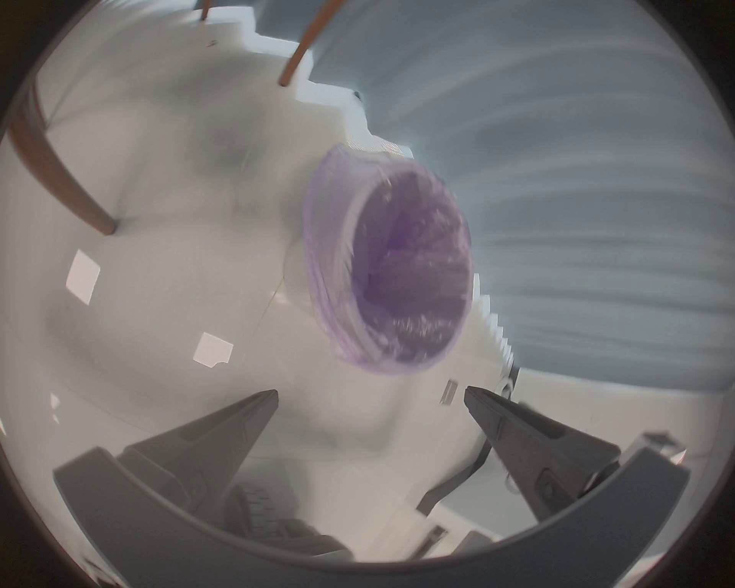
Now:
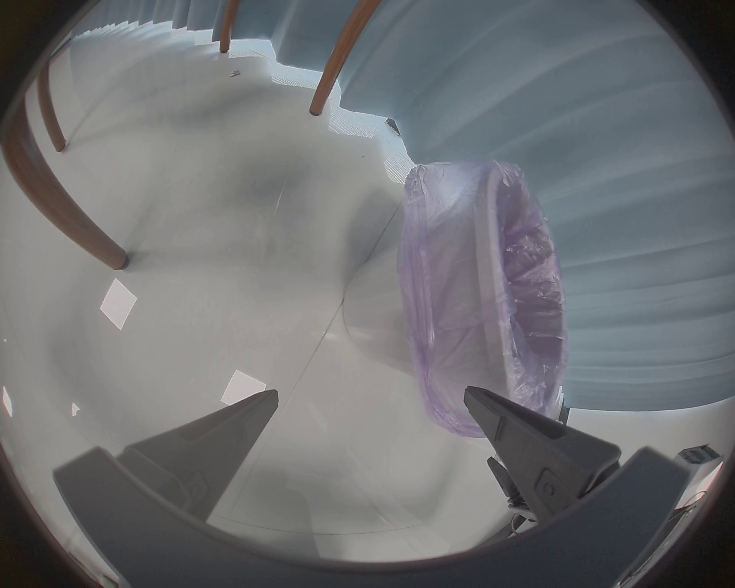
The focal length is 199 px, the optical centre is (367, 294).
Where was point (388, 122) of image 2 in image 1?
[354, 93]
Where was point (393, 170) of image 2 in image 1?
[353, 138]
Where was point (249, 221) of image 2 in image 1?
[219, 187]
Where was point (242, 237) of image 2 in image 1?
[212, 202]
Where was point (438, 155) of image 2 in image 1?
[394, 130]
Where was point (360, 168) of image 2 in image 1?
[321, 138]
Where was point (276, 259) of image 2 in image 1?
[242, 220]
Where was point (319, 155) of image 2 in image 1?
[283, 126]
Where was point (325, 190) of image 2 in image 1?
[286, 159]
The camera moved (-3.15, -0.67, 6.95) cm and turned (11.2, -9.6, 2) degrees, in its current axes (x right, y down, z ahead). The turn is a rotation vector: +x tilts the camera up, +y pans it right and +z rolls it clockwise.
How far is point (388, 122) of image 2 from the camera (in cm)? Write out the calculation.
Match in image 1: (354, 93)
Lens distortion: too large to triangulate
Depth ~ 40.8 cm
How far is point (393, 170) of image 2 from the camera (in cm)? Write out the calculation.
Match in image 1: (353, 138)
Lens distortion: too large to triangulate
Depth ~ 40.2 cm
